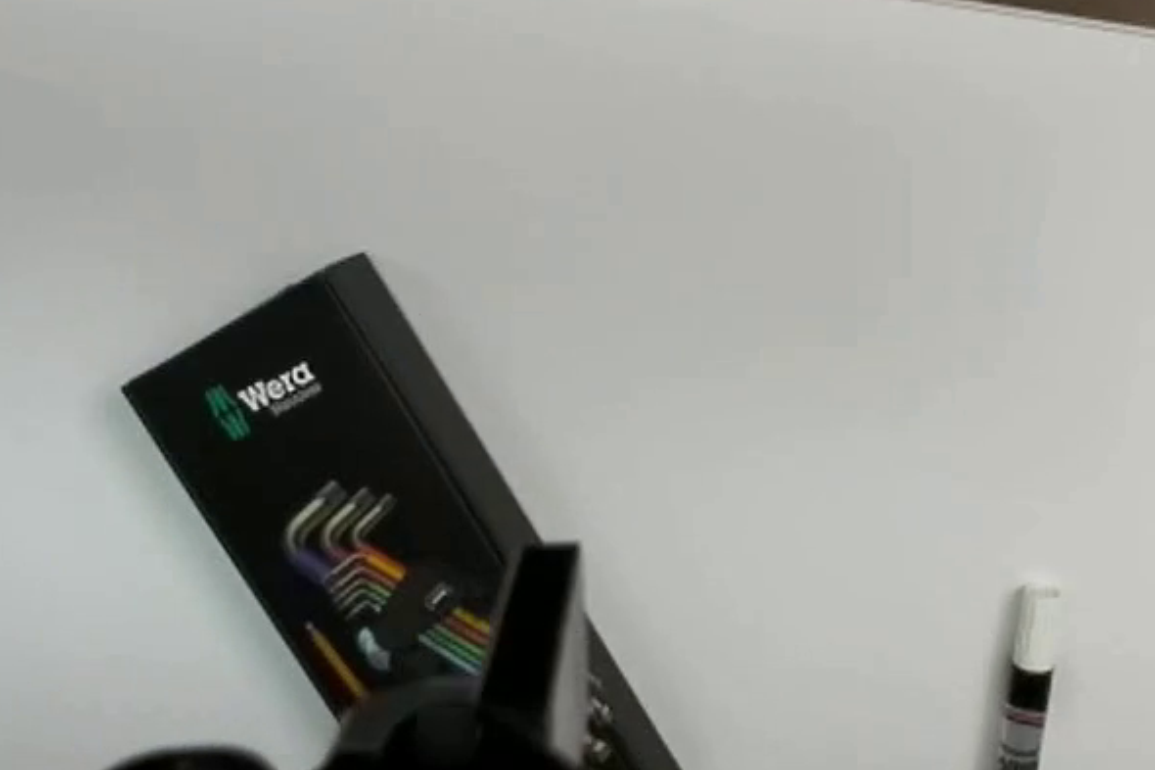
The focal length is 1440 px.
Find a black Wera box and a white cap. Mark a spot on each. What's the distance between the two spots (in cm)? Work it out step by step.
Black Wera box: pixel (304, 418), depth: about 50.3 cm
White cap: pixel (1036, 604), depth: about 50.7 cm
Gap across the image: about 26.6 cm
Depth gap = 50.7 - 50.3 = 0.4 cm
Total distance = sqrt(gap across the image^2 + depth gap^2) = sqrt(26.6^2 + 0.4^2) = 26.6 cm
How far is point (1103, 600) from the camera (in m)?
0.512
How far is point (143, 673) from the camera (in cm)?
58.8
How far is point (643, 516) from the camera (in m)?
0.530
